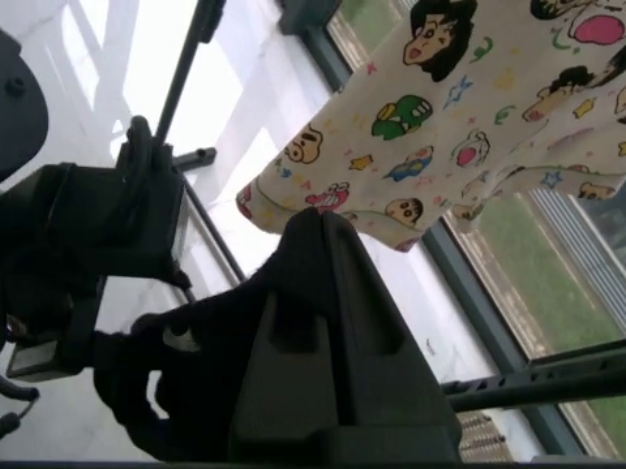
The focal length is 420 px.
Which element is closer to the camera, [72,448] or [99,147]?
[72,448]

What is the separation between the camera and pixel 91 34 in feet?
3.66

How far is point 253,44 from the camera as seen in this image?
1.41 m

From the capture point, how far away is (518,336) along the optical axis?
1350mm

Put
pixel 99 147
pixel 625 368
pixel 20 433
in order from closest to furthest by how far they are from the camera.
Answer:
pixel 625 368 < pixel 20 433 < pixel 99 147

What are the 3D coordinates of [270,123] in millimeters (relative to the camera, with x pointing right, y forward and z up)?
(-132, 1293, 343)

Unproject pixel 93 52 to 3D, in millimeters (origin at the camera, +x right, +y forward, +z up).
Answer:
(-594, 1094, 493)

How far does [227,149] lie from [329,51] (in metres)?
0.59

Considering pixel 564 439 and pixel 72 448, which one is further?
pixel 564 439

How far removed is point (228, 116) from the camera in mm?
1226

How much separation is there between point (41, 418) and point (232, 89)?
99.0cm

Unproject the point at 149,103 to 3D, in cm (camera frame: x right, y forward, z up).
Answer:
(-44.4, 111.4, 35.6)

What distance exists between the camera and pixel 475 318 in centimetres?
134.3

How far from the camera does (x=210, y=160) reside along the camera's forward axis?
1125 mm

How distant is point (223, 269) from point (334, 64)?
868 mm

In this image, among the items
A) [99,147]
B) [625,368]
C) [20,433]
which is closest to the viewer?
[625,368]

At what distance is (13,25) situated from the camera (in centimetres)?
101.3

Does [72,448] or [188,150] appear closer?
[72,448]

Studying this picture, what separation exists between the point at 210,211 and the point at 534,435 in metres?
1.15

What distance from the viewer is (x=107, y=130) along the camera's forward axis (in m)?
1.02

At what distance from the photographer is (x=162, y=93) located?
1.15 metres

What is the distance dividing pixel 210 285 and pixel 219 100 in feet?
1.89

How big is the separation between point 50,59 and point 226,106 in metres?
0.47
